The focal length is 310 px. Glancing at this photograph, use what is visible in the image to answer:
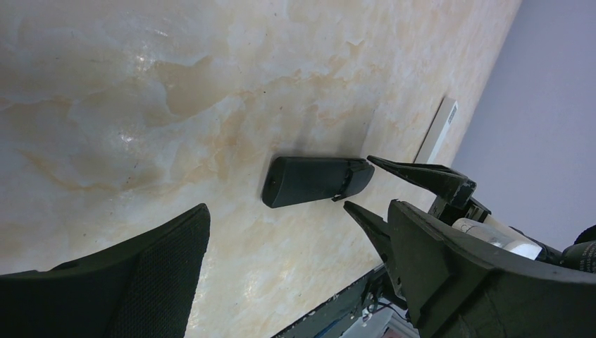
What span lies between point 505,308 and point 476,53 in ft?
2.007

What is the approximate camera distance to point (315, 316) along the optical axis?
16.24 inches

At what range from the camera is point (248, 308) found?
0.271 meters

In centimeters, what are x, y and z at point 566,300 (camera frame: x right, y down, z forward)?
(4.7, 2.3, 5.2)

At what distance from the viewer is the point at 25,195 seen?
0.115 meters

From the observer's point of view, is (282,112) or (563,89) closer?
(282,112)

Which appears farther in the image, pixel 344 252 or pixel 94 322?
pixel 344 252

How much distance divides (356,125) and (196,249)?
21.2 centimetres

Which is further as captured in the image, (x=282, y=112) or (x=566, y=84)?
(x=566, y=84)

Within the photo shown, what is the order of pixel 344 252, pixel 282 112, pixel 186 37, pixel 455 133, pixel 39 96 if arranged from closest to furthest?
1. pixel 39 96
2. pixel 186 37
3. pixel 282 112
4. pixel 344 252
5. pixel 455 133

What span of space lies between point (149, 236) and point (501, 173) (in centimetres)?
87.7

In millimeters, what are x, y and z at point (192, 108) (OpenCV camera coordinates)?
(-53, -31, 155)

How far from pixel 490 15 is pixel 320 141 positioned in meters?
0.485

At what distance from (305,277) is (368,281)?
10.35 inches

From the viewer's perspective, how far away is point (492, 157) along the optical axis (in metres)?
0.777

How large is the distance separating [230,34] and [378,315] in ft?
2.370

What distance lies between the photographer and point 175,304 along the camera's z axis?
0.105 m

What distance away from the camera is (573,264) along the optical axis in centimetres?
19.5

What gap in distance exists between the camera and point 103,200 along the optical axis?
0.137 m

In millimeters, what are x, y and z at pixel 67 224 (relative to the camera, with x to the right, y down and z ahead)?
(-98, 23, 130)

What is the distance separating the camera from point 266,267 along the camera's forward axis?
0.269m

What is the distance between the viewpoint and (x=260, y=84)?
183 mm

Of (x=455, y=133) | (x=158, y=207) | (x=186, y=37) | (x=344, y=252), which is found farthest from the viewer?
(x=455, y=133)
